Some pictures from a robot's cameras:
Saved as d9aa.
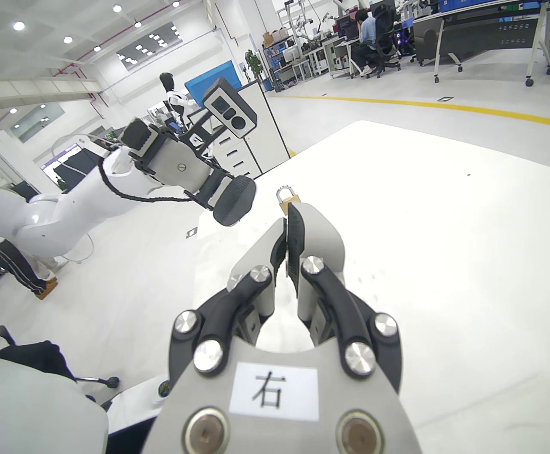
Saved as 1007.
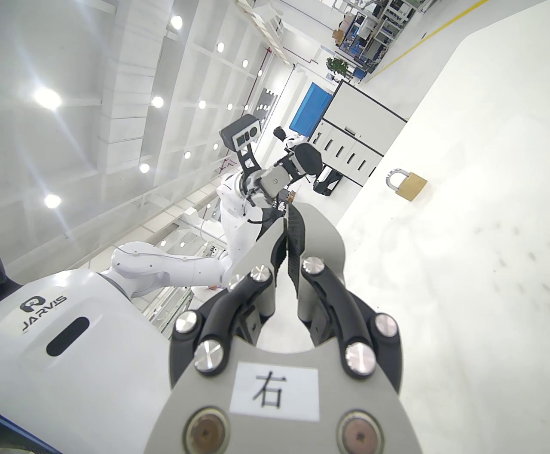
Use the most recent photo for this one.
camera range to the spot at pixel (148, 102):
12.7 ft.
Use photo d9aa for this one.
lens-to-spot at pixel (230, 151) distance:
5.9 ft.
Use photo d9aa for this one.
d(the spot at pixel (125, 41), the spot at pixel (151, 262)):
19.9 ft.
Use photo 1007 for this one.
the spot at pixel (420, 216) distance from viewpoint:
1.1 ft.
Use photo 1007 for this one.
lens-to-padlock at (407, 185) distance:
1.2 ft.
